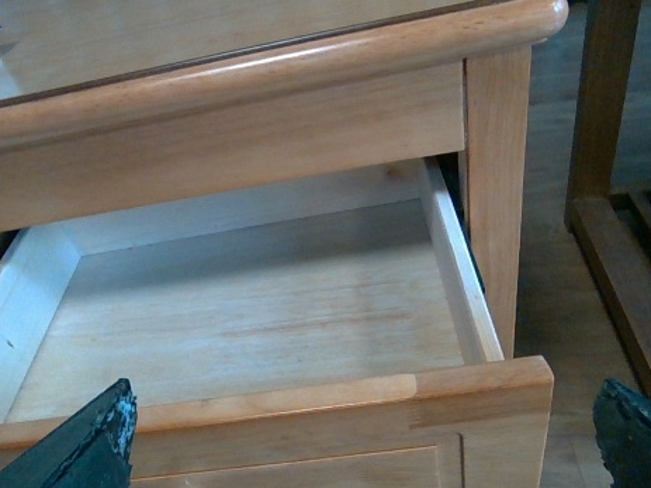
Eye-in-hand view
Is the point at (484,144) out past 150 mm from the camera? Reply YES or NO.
YES
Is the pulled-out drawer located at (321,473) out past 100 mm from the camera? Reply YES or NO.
YES
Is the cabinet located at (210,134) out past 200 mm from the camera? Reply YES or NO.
YES
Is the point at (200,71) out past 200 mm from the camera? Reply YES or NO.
YES
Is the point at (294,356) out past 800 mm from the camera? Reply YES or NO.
NO
